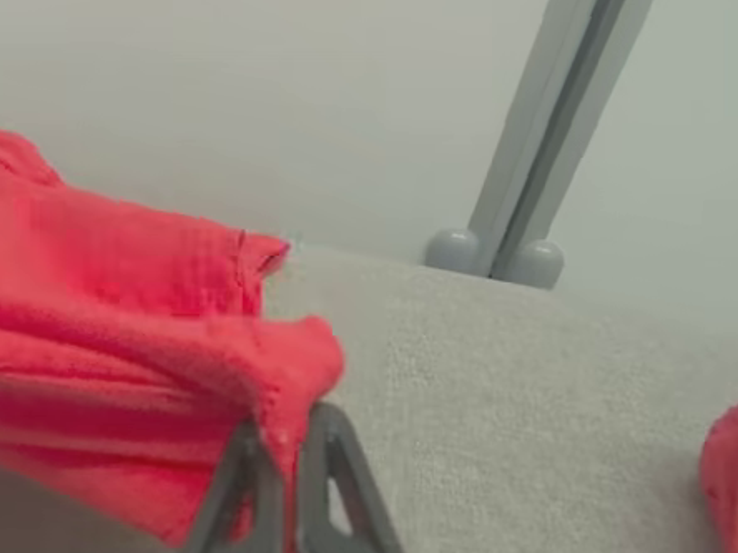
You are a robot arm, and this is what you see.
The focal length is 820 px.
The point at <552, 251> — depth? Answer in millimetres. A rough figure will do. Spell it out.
Six hundred ninety-three millimetres.

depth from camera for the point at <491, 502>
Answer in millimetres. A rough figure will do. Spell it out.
Two hundred fifty millimetres.

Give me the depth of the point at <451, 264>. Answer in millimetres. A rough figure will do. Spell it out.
Six hundred ninety-one millimetres.

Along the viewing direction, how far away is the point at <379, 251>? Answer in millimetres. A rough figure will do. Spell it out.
Six hundred ninety-four millimetres.

